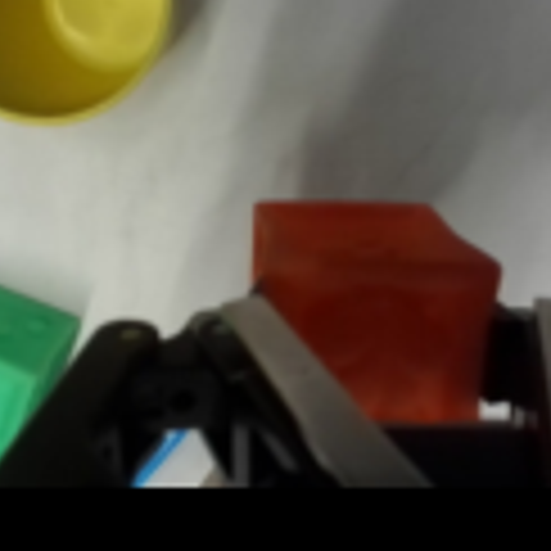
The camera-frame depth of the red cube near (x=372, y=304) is 128 mm.
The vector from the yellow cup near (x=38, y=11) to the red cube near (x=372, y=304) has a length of 179 mm.
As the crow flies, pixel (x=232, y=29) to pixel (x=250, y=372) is 167 mm.
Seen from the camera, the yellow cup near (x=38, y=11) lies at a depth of 203 mm.
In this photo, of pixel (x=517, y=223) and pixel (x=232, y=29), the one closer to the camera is pixel (x=232, y=29).
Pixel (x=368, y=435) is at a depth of 79 mm.
